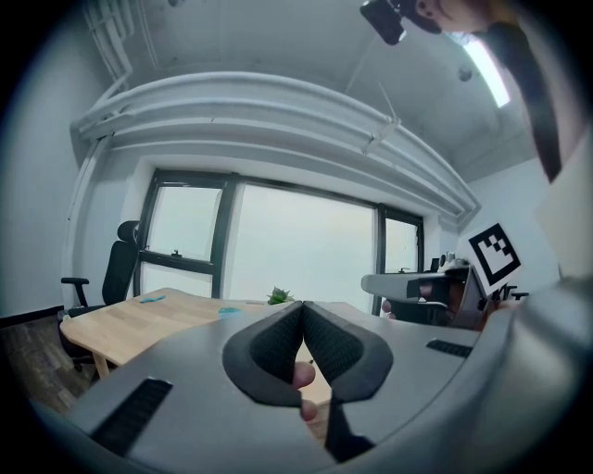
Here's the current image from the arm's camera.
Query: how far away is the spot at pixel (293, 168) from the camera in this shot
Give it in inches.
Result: 42.4 inches
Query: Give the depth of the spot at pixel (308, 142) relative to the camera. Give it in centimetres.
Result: 105.9 centimetres
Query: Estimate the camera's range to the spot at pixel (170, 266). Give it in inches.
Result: 39.8 inches
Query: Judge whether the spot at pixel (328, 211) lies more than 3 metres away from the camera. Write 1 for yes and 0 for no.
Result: 0
